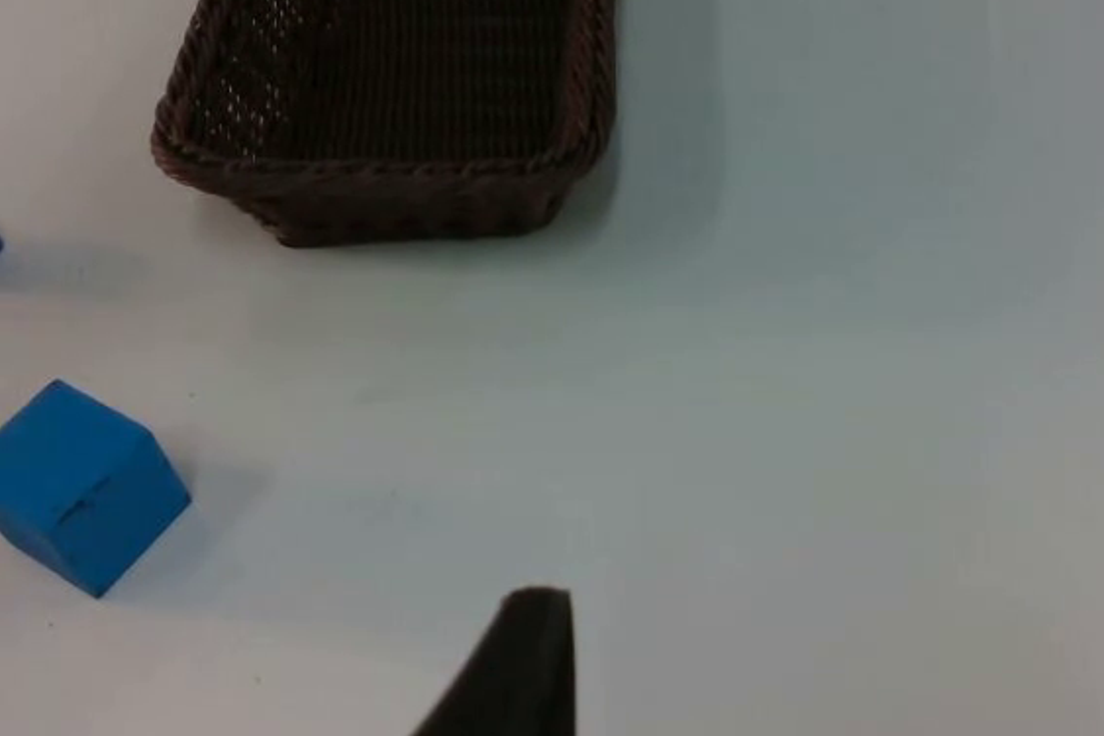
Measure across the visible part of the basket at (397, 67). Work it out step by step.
Real size ≈ 19.3 cm
Edge pixels: (185, 43), (614, 43)
Apparent size = 614 - 185 = 429 px
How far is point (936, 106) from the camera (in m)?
0.602
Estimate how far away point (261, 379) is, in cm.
51.0
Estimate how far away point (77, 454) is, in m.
0.424
